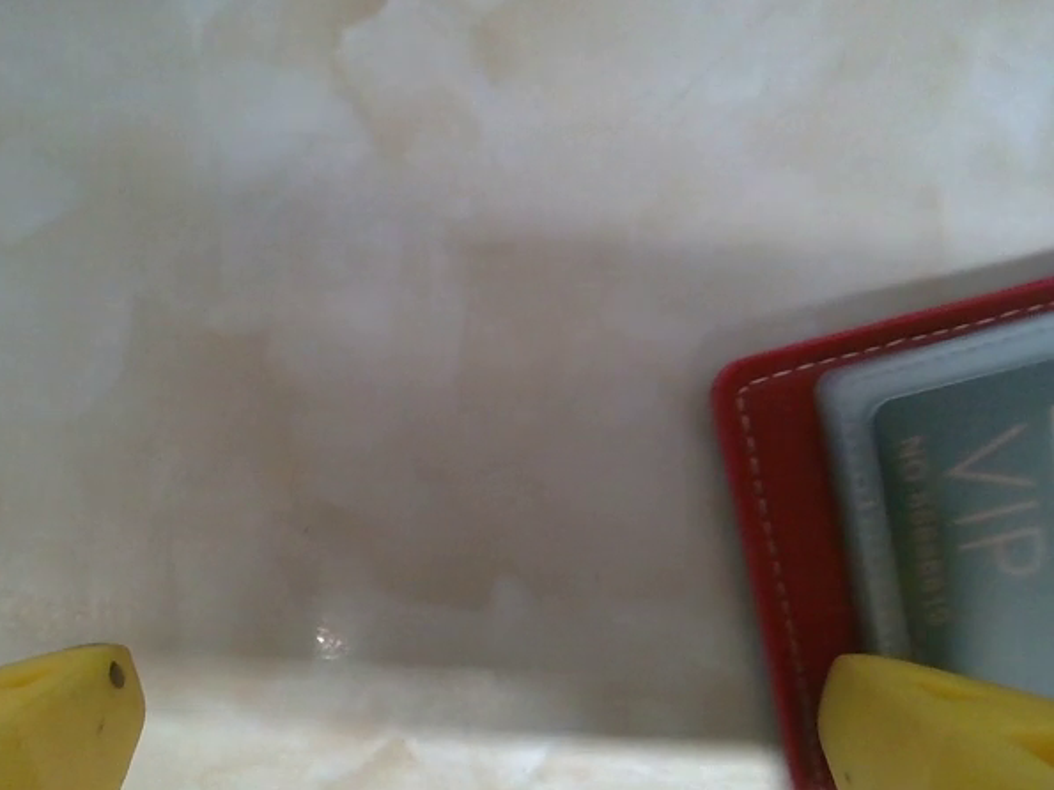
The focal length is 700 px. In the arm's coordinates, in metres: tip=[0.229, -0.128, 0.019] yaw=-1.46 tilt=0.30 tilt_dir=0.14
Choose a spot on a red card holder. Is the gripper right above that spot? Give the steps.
Red card holder: pixel (767, 425)
Spot straight below the gripper: (481, 648)
Error right in the image ≈ 0.038 m
Error up in the image ≈ 0.035 m
Image right, in the arm's axes = (cos(yaw), sin(yaw)) = (cos(-1.46), sin(-1.46)) = (0.111, -0.994)
Image up, in the arm's axes = (-sin(yaw), cos(yaw)) = (0.994, 0.111)
Move = error right * image right + error up * image up = 0.038 * (0.111, -0.994) + 0.035 * (0.994, 0.111) = (0.039, -0.034) m
Goal = tip + move = (0.229, -0.128) + (0.039, -0.034) = (0.268, -0.162) m
Distance to move = sqrt(0.039^2 + (-0.034)^2) = 0.052 m
Lined up (within 0.02 m)? 0.052 >= 0.02, so no
